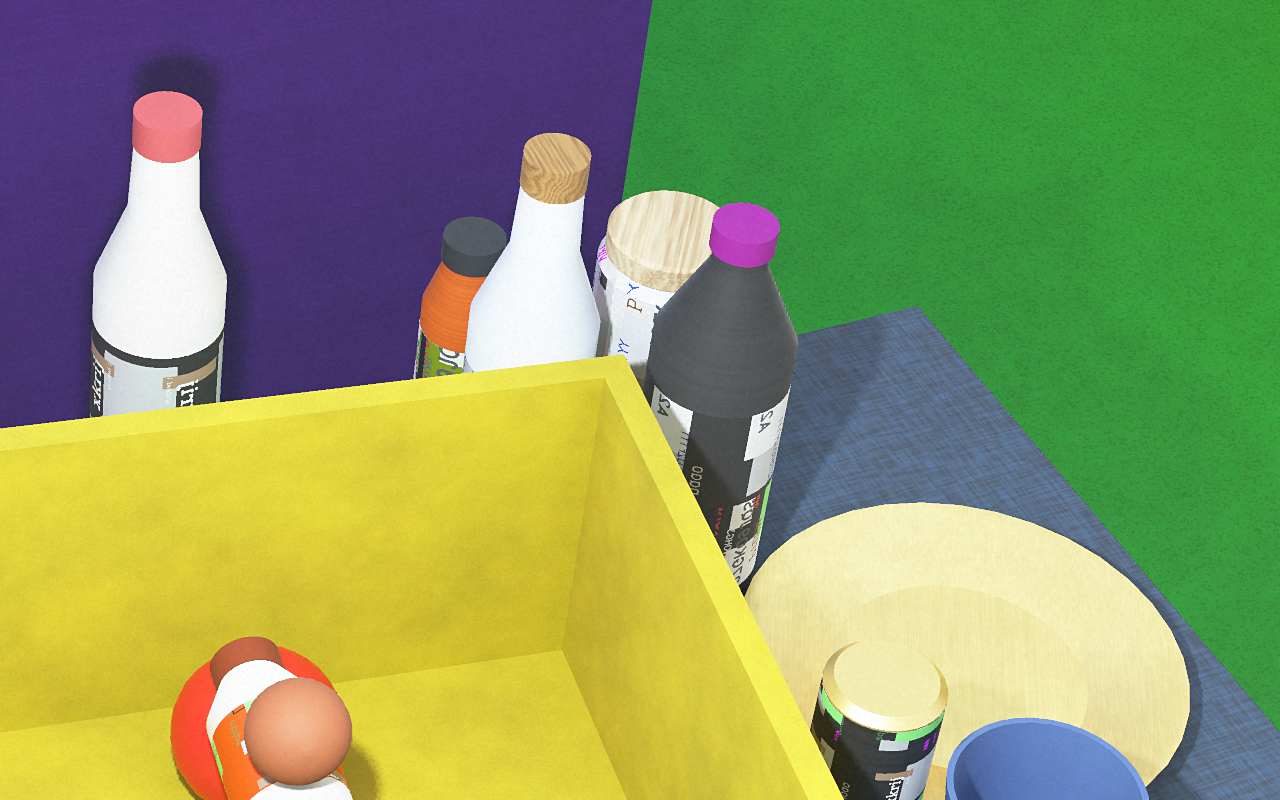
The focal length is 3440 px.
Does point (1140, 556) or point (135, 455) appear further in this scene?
point (1140, 556)

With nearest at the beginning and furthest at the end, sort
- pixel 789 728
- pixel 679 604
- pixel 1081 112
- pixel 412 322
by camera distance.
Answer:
pixel 789 728
pixel 679 604
pixel 412 322
pixel 1081 112

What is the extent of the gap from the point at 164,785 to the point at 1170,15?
2.17 meters

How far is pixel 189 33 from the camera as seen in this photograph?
1915mm

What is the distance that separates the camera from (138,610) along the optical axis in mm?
1496

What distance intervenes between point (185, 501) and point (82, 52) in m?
0.50

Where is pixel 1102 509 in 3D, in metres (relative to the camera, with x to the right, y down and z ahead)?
(0.387, 0.092, 2.871)

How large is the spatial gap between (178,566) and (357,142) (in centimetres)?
58.6

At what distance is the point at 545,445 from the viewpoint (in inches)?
59.45

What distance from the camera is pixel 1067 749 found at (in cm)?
148.7

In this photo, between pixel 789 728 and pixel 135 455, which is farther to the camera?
pixel 135 455

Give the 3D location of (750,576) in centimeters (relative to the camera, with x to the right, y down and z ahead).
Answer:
(5.3, 8.4, 164.4)

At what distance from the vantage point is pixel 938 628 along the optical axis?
164.6cm

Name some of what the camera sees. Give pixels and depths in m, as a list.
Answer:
- plate (979, 624): 1.652 m

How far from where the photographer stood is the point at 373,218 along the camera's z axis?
2.07m

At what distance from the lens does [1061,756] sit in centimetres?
149.0

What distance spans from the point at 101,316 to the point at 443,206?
56.2 centimetres

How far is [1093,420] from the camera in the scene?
295.8cm
